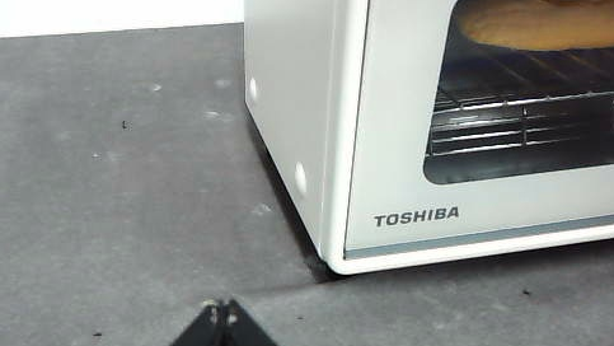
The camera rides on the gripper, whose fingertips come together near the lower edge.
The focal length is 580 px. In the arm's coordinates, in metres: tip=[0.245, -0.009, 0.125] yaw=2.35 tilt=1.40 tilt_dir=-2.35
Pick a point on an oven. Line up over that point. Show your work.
Oven: at (432, 40)
Where the gripper would land: below the image
Gap right in the image ≈ 0.078 m
Gap up in the image ≈ 0.124 m
Image right, in the arm's axes = (cos(yaw), sin(yaw)) = (cos(2.35), sin(2.35)) = (-0.703, 0.711)
Image up, in the arm's axes = (-sin(yaw), cos(yaw)) = (-0.711, -0.703)
Move = gap right · image right + gap up · image up = 0.078 · (-0.703, 0.711) + 0.124 · (-0.711, -0.703) = (-0.143, -0.032) m
Target = tip + move = (0.245, -0.009) + (-0.143, -0.032) = (0.102, -0.041) m
Length of the move = √((-0.143)² + (-0.032)²) = 0.147 m
Lined up already (within 0.02 m)? 0.147 ≥ 0.02, so no
